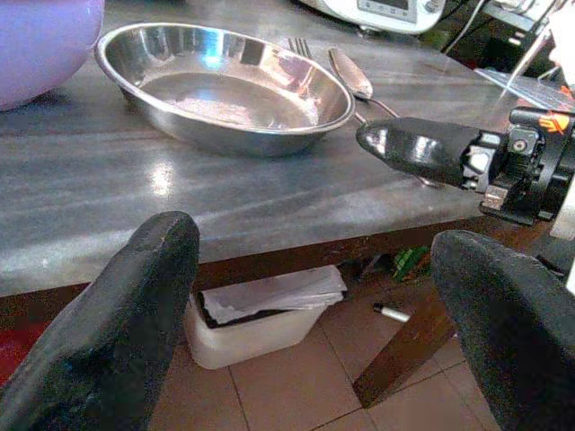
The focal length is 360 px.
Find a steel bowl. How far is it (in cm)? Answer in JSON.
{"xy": [226, 92], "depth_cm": 26.7}
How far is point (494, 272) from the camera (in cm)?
7.6
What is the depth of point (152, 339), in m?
0.070
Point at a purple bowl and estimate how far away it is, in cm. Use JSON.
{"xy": [48, 36], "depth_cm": 15.4}
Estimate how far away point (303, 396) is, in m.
0.824
